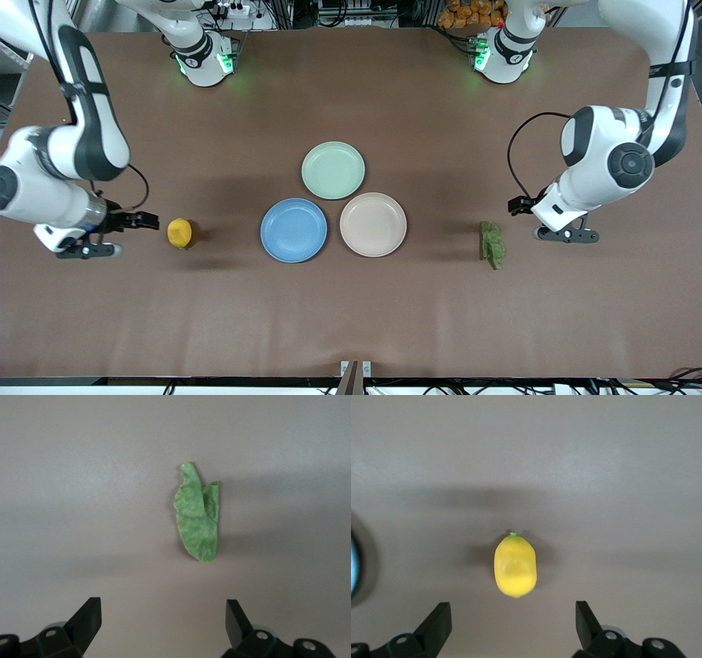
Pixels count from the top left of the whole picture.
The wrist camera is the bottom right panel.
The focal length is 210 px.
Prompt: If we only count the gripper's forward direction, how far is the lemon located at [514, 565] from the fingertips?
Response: 11.3 centimetres

